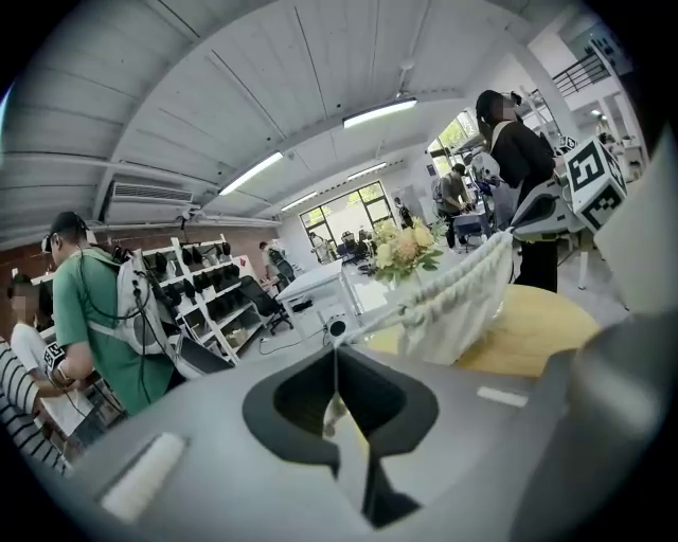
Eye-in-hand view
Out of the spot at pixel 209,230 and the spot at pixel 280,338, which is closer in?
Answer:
The spot at pixel 280,338.
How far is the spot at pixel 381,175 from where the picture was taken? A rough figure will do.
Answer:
Approximately 4.7 metres.
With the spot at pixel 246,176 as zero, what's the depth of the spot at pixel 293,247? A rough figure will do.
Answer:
Approximately 2.8 metres.
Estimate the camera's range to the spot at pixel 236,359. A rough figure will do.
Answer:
Approximately 2.1 metres.
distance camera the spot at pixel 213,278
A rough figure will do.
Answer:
Approximately 2.2 metres.
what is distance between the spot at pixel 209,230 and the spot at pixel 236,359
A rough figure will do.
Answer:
Approximately 2.9 metres.
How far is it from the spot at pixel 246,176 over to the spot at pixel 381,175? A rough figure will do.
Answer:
Approximately 4.2 metres.
